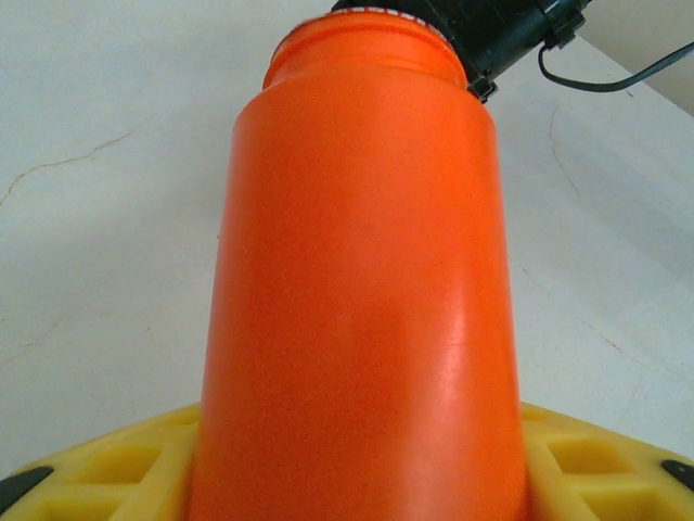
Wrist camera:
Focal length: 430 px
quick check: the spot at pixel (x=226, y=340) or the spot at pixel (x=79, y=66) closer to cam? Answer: The spot at pixel (x=226, y=340)
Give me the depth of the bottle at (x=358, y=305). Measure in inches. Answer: Around 2.3 inches
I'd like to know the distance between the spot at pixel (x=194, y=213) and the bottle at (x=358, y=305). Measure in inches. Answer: Around 9.2 inches
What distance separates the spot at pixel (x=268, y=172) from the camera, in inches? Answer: Around 2.6 inches
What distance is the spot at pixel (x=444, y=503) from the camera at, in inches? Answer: Around 2.1 inches
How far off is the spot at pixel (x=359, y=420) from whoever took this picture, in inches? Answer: Around 2.1 inches
